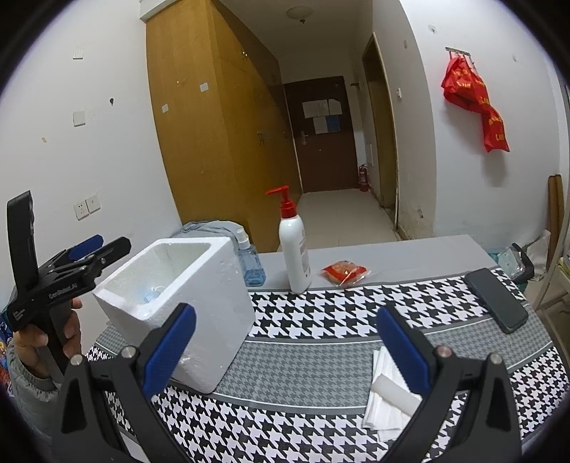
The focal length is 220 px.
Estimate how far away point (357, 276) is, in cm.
39.7
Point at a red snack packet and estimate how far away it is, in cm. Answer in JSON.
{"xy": [344, 272], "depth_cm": 40.9}
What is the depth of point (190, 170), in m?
1.423
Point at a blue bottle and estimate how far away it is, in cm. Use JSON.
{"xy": [251, 265], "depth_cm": 44.8}
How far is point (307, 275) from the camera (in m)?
0.412
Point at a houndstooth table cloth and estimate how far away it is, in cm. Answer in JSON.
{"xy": [321, 313], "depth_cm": 35.6}
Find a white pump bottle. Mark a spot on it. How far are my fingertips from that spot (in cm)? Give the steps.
Where the fingertips would meet: pixel (287, 302), depth ~ 12.9 cm
White pump bottle: pixel (294, 256), depth ~ 37.8 cm
Ahead = object depth - fingertip depth = 37.8 - 12.9 = 24.9 cm
Right of the fingertips ~ 1.4 cm
Down from the fingertips ~ -1.1 cm
Straight-line distance = sqrt(ahead**2 + right**2 + down**2) = sqrt(24.9**2 + 1.4**2 + (-1.1)**2) = 25.0 cm
